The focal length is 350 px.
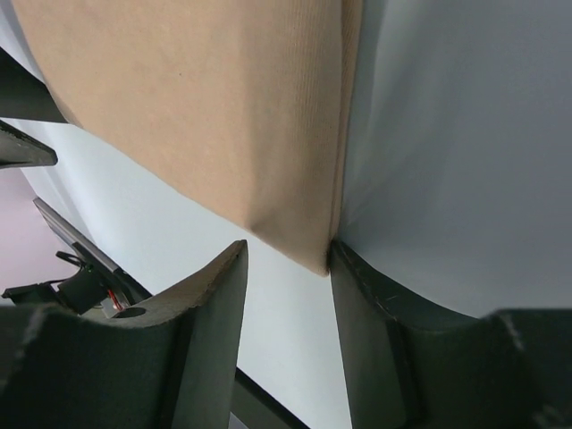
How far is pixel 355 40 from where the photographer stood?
3.80 inches

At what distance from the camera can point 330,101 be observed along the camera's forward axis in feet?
0.353

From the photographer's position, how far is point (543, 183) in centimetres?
8.7

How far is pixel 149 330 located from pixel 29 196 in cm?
88.7

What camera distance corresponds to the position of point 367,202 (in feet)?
0.425

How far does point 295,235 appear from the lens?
151 millimetres

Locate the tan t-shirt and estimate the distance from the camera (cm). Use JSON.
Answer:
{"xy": [197, 107], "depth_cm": 15.1}

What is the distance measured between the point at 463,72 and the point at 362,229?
2.69 inches

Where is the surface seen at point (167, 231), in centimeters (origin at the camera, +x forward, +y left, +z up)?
(28.5, 9.5, -1.1)

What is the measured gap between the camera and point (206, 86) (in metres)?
0.138

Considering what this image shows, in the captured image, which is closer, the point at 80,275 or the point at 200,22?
the point at 200,22

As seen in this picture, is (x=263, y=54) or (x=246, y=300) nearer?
(x=263, y=54)

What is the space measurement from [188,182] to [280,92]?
0.315 feet

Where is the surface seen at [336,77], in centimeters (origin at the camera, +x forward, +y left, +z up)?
(10.2, -1.7, 4.3)

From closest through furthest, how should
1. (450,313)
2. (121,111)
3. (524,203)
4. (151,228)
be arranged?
(450,313)
(524,203)
(121,111)
(151,228)

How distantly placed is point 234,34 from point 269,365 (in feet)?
0.807

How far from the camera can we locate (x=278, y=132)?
0.124m

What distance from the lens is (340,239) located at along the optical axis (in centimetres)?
14.6
